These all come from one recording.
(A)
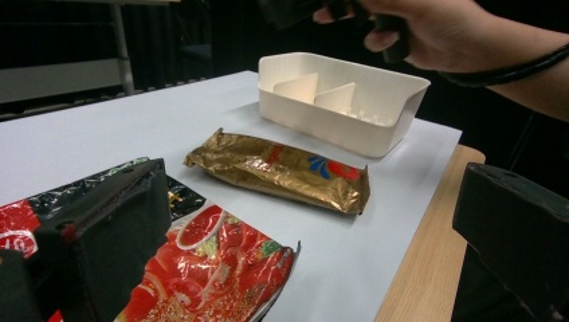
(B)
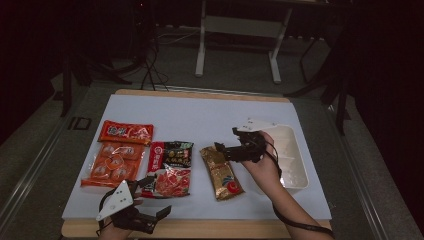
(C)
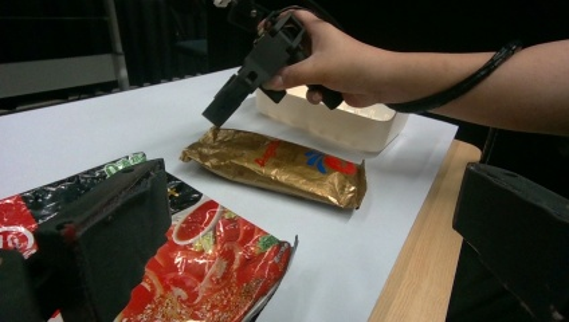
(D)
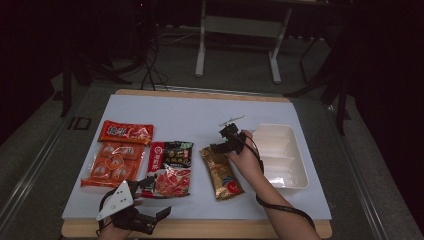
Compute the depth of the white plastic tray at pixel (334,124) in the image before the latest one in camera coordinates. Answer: around 15.5 inches
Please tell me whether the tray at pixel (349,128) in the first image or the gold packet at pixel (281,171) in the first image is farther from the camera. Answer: the tray
